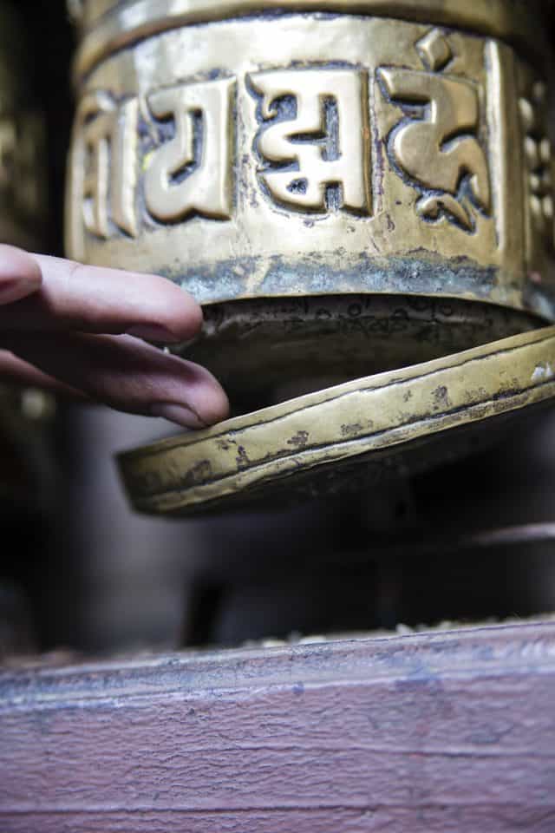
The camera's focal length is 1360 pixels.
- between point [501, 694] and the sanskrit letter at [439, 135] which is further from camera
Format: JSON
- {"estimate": "sanskrit letter at [439, 135]"}
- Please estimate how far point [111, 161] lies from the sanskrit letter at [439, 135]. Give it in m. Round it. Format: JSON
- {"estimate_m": 0.11}
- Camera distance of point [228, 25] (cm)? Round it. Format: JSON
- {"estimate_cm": 43}
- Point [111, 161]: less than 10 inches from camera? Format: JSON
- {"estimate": false}
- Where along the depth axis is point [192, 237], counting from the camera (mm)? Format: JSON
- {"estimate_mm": 427}
